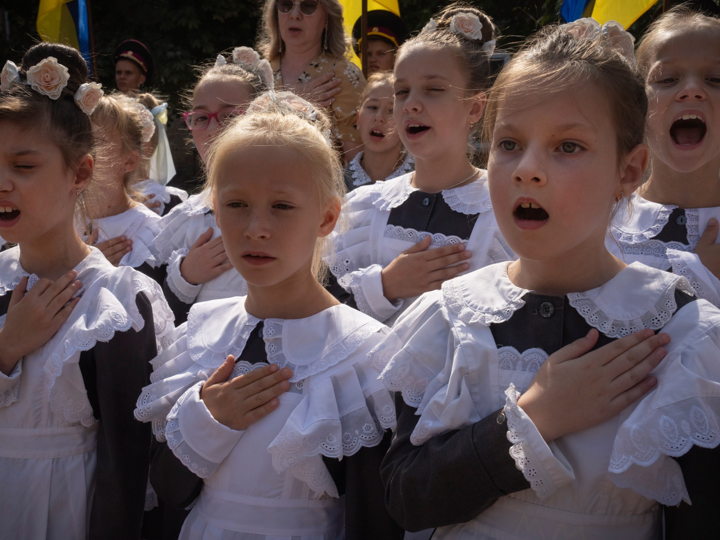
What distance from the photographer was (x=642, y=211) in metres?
2.64

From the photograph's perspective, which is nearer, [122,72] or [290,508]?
[290,508]

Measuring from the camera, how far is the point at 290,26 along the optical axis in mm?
4376

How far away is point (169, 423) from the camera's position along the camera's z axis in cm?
196

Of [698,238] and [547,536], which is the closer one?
[547,536]

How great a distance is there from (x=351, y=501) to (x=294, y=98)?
135cm

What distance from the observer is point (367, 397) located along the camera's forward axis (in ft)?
6.38

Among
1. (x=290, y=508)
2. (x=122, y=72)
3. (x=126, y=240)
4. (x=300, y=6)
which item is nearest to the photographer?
(x=290, y=508)

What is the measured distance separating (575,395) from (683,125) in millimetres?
1548

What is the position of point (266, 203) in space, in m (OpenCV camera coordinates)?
(-0.27, -0.19, 2.02)

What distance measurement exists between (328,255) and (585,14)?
284 centimetres

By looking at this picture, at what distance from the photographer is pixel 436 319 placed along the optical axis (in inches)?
70.8

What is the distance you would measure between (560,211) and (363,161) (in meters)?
2.66

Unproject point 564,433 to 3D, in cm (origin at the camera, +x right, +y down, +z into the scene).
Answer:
(45, 36, 158)

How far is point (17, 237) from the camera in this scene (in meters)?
2.35

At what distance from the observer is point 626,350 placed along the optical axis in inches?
63.1

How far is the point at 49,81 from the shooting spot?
8.05 ft

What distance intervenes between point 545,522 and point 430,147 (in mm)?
1576

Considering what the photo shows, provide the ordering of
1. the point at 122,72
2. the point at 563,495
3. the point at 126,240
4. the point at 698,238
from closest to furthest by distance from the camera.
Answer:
the point at 563,495, the point at 698,238, the point at 126,240, the point at 122,72

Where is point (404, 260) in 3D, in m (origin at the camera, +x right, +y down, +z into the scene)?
(0.16, -0.03, 2.62)

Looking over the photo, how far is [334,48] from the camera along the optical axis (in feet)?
14.8

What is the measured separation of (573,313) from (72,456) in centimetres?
166
